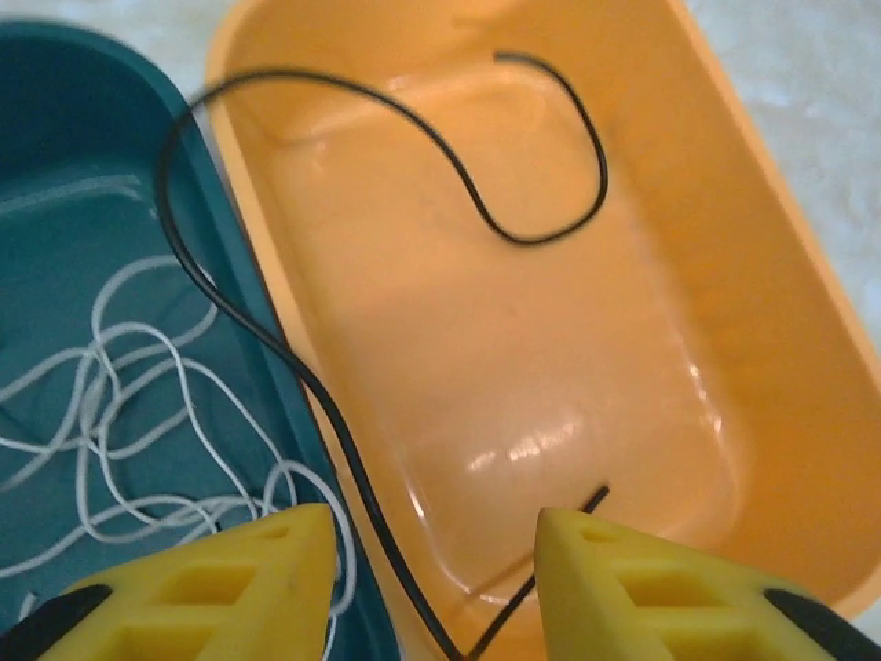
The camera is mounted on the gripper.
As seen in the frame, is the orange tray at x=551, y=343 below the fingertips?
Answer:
No.
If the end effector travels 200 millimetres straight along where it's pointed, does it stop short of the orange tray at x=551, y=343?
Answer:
No.
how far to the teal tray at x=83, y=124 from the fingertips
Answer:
About 183 millimetres.
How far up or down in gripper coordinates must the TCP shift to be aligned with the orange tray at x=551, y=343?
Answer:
It's 27 millimetres down.
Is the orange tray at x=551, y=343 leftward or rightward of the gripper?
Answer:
That's right.
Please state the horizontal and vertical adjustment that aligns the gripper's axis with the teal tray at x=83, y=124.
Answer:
Go 121 millimetres left and 56 millimetres up.
